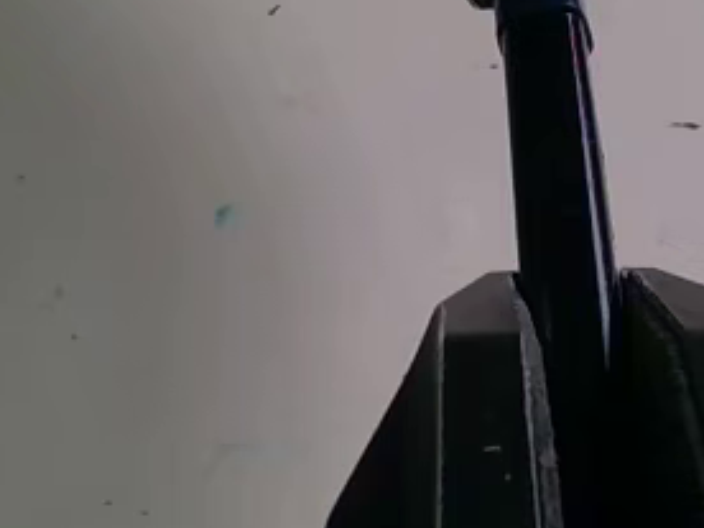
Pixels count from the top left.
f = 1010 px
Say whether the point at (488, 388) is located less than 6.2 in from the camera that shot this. yes
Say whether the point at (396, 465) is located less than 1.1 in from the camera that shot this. no
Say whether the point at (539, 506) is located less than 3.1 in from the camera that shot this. yes
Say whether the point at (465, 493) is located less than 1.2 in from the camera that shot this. no
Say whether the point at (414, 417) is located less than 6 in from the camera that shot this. yes
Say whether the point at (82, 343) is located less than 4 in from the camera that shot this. no
